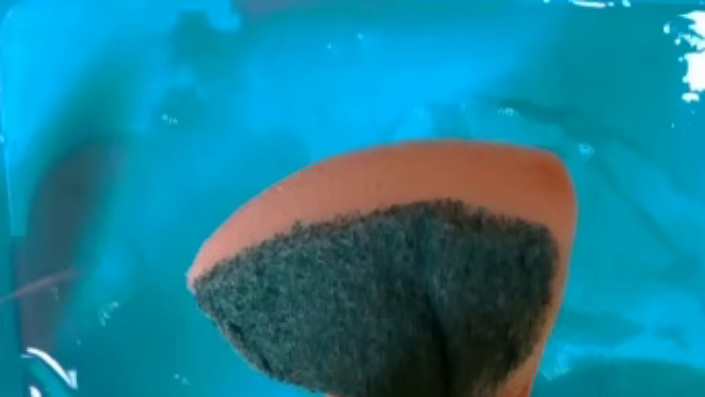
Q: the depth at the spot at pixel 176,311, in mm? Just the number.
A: 342
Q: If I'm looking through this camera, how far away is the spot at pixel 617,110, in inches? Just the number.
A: 10
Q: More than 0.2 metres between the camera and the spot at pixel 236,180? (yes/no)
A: Yes.
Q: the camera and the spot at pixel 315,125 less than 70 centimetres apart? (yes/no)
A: Yes.
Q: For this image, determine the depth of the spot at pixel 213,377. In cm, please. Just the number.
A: 34
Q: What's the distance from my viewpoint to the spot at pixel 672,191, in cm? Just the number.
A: 24
